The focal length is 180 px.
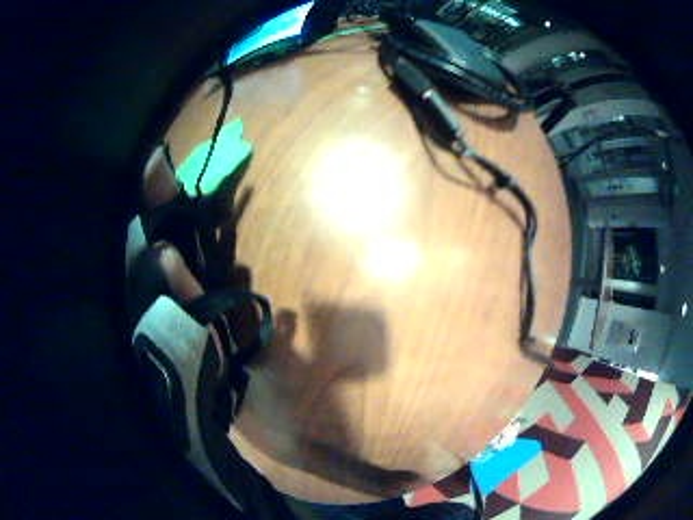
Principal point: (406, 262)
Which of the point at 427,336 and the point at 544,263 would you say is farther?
the point at 544,263

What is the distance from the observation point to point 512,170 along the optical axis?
121mm

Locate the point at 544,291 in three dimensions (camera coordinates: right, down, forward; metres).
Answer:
(0.138, 0.029, 0.140)

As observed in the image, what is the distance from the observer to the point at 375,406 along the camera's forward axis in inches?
3.55

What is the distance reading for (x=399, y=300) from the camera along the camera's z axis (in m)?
0.094

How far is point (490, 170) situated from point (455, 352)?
0.402ft

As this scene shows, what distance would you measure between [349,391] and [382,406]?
0.026m

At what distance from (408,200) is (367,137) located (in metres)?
0.046

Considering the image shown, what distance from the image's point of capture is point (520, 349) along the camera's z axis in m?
0.135

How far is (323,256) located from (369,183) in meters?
0.045

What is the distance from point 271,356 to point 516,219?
191 millimetres

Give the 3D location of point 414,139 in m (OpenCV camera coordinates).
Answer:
(0.005, -0.077, 0.094)

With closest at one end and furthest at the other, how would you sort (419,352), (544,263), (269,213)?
1. (269,213)
2. (419,352)
3. (544,263)

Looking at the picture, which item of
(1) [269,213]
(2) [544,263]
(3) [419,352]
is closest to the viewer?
(1) [269,213]

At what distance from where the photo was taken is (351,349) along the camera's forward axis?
0.086 metres

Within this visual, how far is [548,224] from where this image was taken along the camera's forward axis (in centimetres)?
14.0

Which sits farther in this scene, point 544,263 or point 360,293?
point 544,263

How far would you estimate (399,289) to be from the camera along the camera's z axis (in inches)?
3.69

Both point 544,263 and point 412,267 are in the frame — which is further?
point 544,263

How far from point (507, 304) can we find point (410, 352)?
8.3 centimetres

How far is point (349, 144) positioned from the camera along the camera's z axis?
0.082 metres

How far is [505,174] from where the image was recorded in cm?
9.3

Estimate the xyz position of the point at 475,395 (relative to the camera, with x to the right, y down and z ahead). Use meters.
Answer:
(0.059, 0.115, 0.117)
